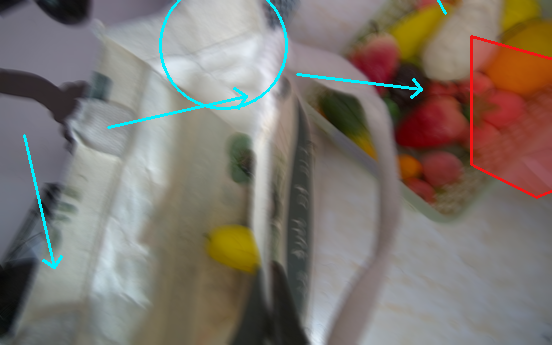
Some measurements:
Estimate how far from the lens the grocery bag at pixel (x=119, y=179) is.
157 mm
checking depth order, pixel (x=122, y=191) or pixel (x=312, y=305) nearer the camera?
pixel (x=122, y=191)
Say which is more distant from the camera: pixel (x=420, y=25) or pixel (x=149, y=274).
pixel (x=420, y=25)
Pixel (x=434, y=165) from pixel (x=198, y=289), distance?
319 mm
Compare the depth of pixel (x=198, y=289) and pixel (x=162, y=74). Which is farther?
pixel (x=198, y=289)
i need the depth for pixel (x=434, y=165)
235 mm
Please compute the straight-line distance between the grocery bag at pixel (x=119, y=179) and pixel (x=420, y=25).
385 mm
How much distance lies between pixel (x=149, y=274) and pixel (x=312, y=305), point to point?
221 mm
